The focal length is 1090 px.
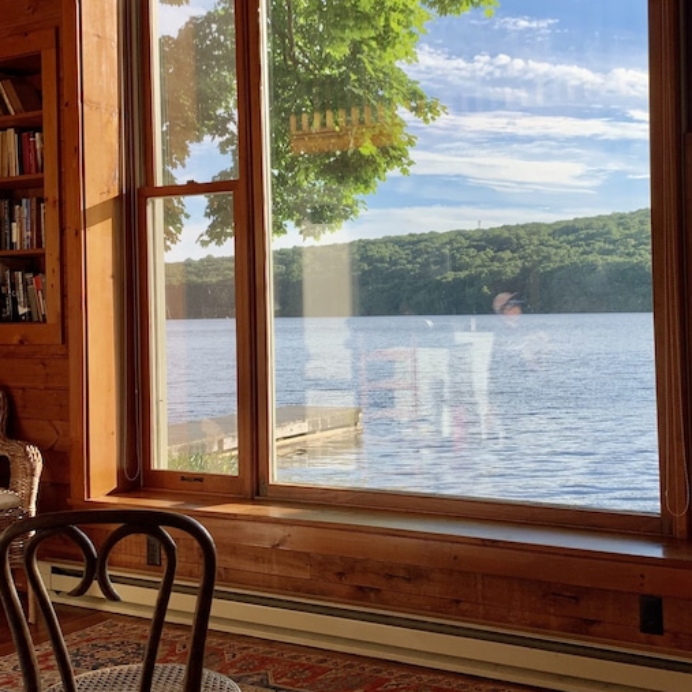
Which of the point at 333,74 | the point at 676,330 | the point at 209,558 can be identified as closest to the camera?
the point at 209,558

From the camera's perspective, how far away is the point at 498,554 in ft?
11.8

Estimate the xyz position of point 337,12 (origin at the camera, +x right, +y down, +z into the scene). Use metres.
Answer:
(-0.03, -1.31, 4.27)

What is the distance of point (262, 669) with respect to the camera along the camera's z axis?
150 inches

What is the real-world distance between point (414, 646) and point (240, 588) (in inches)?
32.1

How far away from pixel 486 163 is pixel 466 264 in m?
0.38

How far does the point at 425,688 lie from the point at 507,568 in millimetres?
465

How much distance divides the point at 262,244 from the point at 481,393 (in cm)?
112

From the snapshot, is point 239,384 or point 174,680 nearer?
point 174,680

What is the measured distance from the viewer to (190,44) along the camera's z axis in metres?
4.69

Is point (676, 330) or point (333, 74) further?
point (333, 74)

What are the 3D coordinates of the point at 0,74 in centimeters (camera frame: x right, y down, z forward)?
(-157, -124, 501)

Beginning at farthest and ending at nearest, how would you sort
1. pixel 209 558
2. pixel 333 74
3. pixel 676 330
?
pixel 333 74
pixel 676 330
pixel 209 558

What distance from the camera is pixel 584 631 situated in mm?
3493

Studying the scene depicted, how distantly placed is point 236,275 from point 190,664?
2681 millimetres

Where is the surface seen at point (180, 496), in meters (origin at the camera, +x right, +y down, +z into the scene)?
(-0.70, 0.63, 4.67)

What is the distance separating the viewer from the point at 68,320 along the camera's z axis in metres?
4.69

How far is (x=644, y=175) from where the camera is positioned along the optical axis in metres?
3.61

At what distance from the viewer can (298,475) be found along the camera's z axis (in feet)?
14.5

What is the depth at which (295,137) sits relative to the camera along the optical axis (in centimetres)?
440

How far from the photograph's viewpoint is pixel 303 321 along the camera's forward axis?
4.40 metres

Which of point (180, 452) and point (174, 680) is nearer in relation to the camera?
point (174, 680)

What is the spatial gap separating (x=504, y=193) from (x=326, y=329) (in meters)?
0.92
